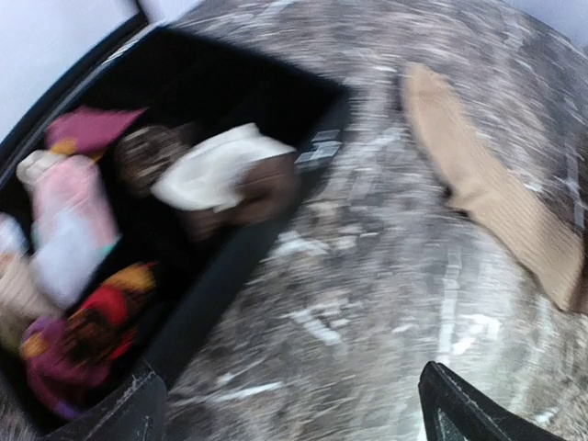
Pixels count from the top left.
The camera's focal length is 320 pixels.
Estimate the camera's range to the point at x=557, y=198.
25.3 centimetres or so.
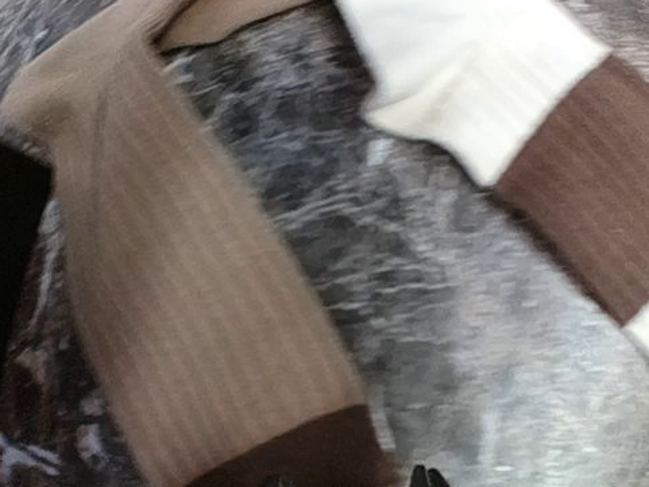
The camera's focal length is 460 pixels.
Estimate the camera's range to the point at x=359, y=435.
12.0 centimetres or so.
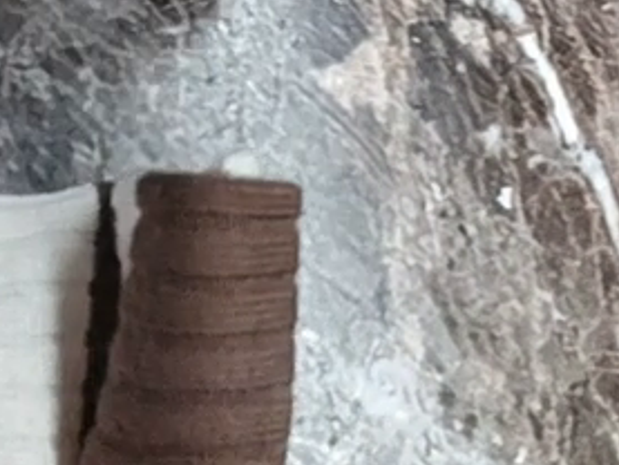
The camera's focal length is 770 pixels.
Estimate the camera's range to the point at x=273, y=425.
9.0 centimetres or so.
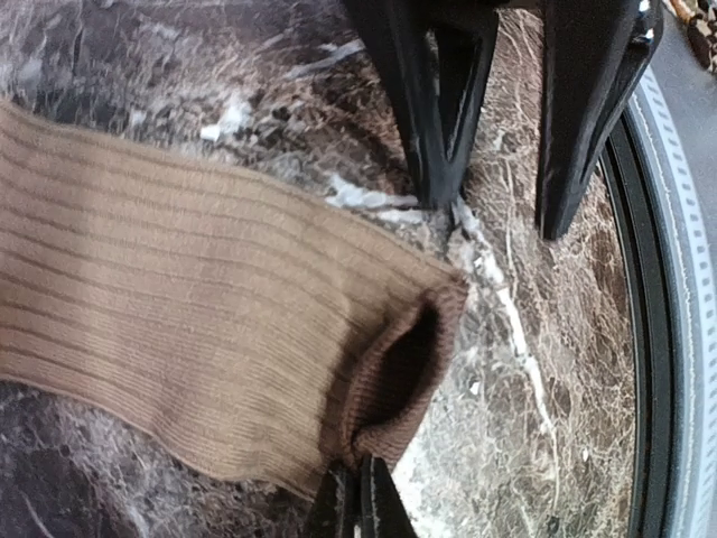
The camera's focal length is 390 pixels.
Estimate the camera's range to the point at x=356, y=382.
10.1 centimetres or so.
